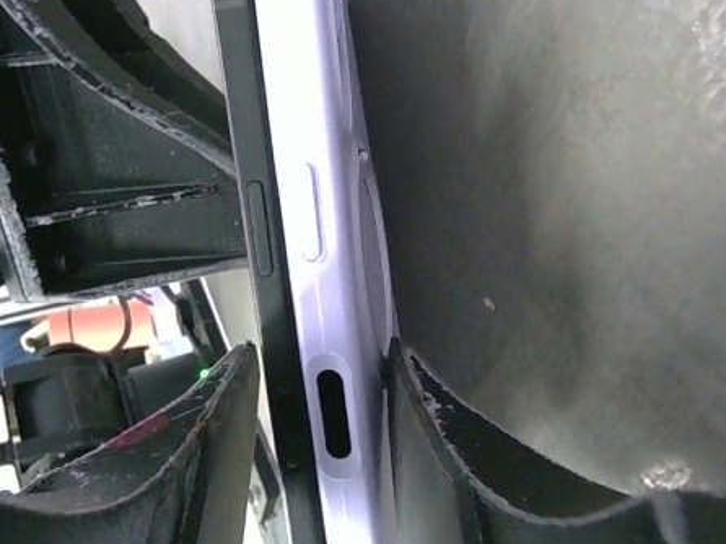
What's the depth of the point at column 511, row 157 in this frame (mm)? 128
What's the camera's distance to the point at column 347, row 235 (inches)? 4.9
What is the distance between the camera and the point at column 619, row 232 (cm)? 10.8
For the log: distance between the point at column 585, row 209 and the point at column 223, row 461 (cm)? 7.5
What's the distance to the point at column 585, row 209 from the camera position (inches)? 4.5
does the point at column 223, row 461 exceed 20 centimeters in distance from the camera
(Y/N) N
